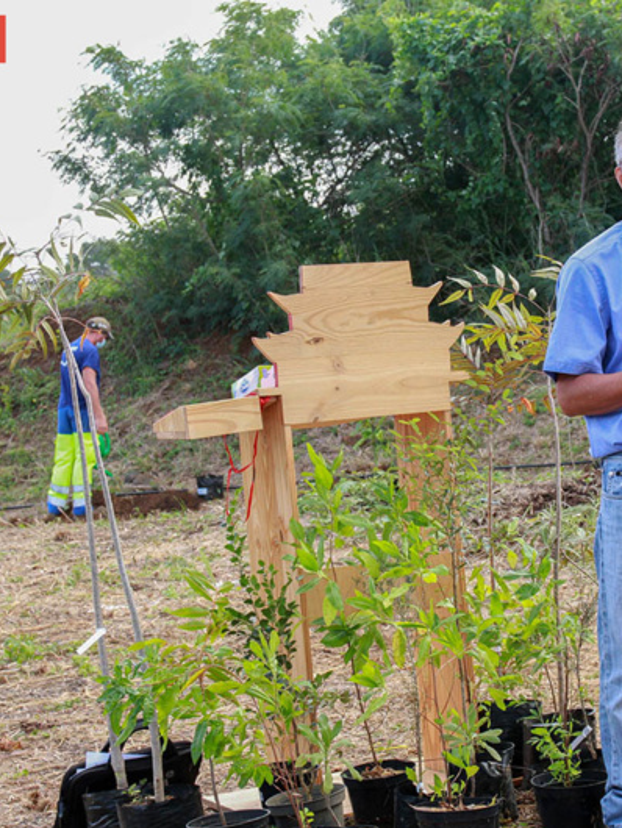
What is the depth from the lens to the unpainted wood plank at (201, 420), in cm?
293.6
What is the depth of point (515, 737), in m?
3.650
